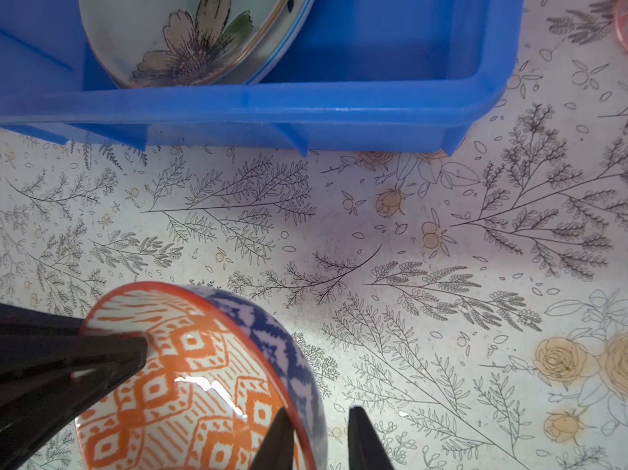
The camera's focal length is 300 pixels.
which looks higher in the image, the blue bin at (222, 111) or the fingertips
In the image, the blue bin at (222, 111) appears higher than the fingertips.

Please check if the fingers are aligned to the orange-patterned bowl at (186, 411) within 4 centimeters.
no

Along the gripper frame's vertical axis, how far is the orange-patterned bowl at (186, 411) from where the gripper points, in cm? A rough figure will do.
Move 5 centimeters down.

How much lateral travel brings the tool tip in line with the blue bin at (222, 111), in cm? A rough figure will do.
4 centimeters left.

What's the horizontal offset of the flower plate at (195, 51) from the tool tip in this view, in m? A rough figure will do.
That's 0.09 meters left.

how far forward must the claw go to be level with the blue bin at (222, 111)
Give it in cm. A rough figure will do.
9 centimeters ahead.

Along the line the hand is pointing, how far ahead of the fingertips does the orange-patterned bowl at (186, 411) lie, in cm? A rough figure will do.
Something like 4 centimeters.

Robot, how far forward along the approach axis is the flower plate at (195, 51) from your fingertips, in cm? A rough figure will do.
Roughly 19 centimeters.

